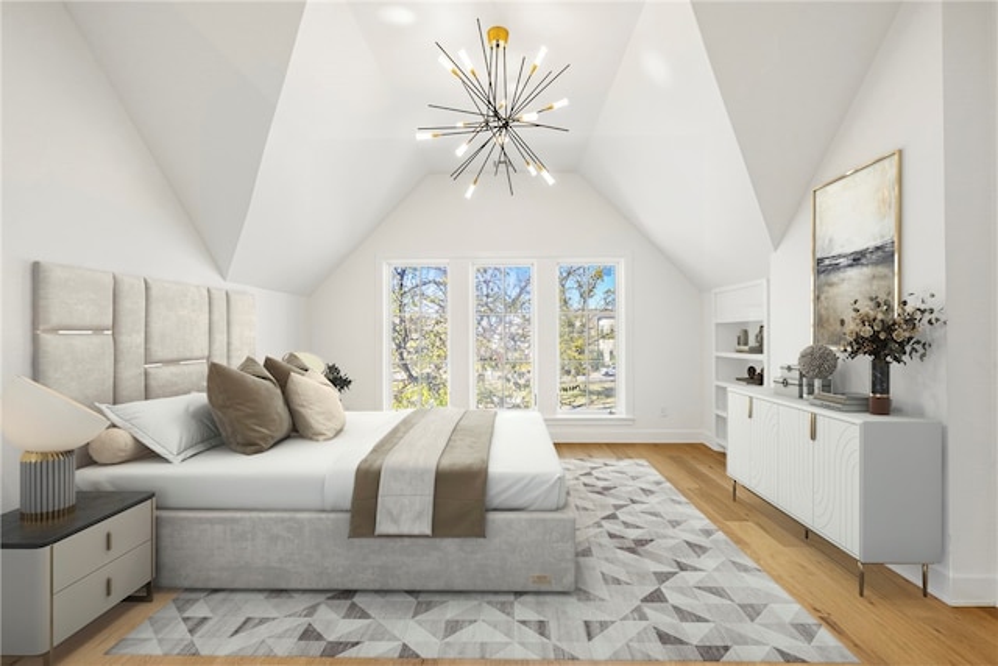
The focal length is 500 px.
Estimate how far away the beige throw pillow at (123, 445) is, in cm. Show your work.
Edge pixels: (89, 456), (145, 445)
Physical span ≈ 26.5 cm
Span in pixels = √((145 - 89)² + (456 - 445)²) = 57 px
Distance = focal length · physical span / span in pixels = 500 · 26.5 / 57 = 232.5 cm
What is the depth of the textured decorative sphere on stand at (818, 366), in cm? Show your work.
Edge pixels: (817, 343), (817, 392)
Physical span ≈ 26.8 cm
Span in pixels = 392 - 343 = 49 px
Distance = focal length · physical span / span in pixels = 500 · 26.8 / 49 = 273.5 cm
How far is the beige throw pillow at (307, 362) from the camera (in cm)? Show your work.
Edge pixels: (284, 354), (326, 368)
Physical span ≈ 36.0 cm
Span in pixels = √((326 - 284)² + (368 - 354)²) = 44 px
Distance = focal length · physical span / span in pixels = 500 · 36.0 / 44 = 409.1 cm
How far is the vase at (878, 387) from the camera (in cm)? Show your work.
Edge pixels: (880, 359), (880, 415)
Physical span ≈ 26.2 cm
Span in pixels = 415 - 359 = 56 px
Distance = focal length · physical span / span in pixels = 500 · 26.2 / 56 = 233.9 cm
